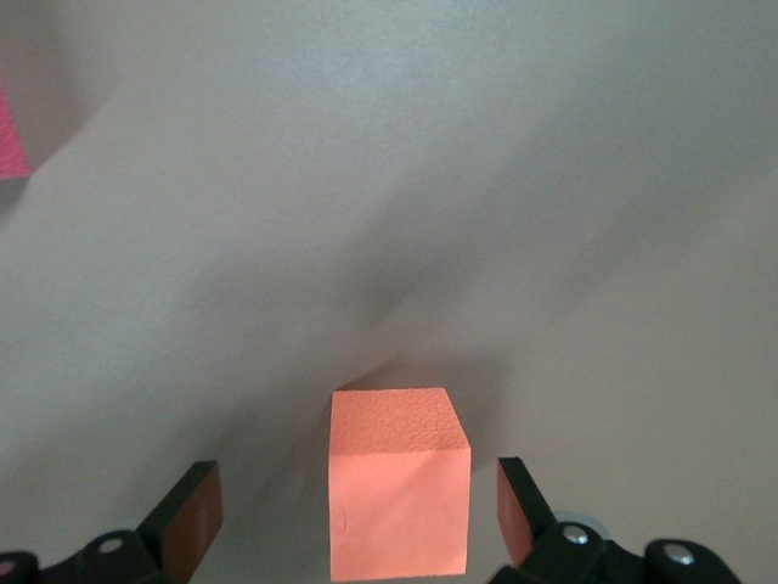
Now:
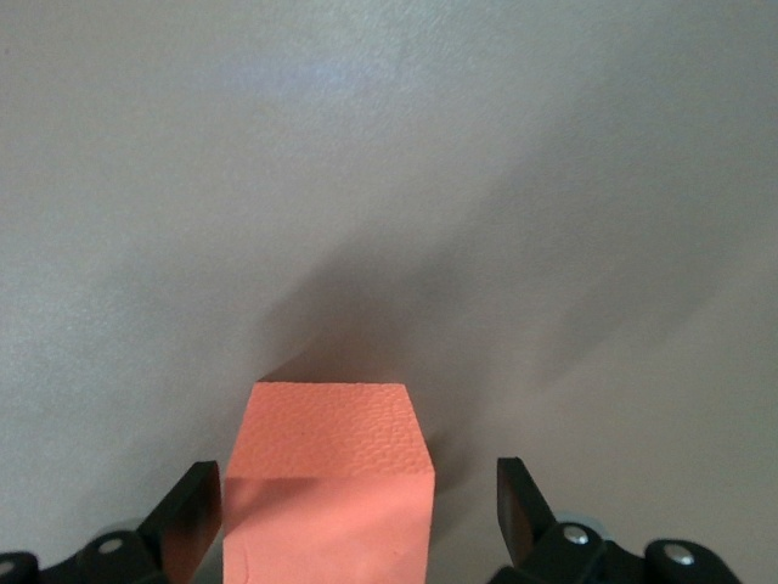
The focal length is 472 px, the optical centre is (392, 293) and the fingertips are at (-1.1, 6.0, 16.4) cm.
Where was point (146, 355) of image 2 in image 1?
[241, 363]
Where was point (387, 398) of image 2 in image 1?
[432, 399]
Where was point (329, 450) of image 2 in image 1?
[396, 436]
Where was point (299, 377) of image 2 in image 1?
[366, 387]
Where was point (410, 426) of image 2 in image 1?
[451, 418]
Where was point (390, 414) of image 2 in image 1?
[436, 410]
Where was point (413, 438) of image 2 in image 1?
[454, 426]
